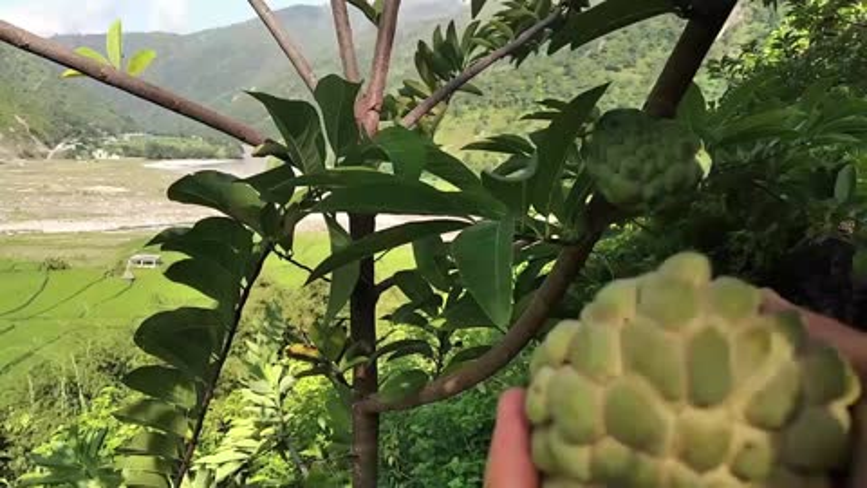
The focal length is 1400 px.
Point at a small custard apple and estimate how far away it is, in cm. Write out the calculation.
Pixel: (643, 159)
Edges: (582, 147), (705, 172)
Apparent size = sqrt((705 - 582)^2 + (172 - 147)^2) = 126 px
True size: about 7.1 cm
Distance from the camera = focal length * true size / apparent size = 1400 * 7.1 / 126 = 78.9 cm
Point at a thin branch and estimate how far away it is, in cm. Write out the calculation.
Pixel: (517, 329)
Edges: (374, 411), (613, 217)
Apparent size = sqrt((613 - 374)^2 + (411 - 217)^2) = 308 px
True size: about 19.9 cm
Distance from the camera = focal length * true size / apparent size = 1400 * 19.9 / 308 = 90.5 cm
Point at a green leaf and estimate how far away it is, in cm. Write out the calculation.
Pixel: (410, 201)
Edges: (316, 205), (504, 206)
Apparent size = sqrt((504 - 316)^2 + (206 - 205)^2) = 188 px
True size: about 11.0 cm
Distance from the camera = focal length * true size / apparent size = 1400 * 11.0 / 188 = 81.9 cm
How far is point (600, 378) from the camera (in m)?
0.689
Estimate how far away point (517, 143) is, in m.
1.055
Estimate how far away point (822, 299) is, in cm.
69.9
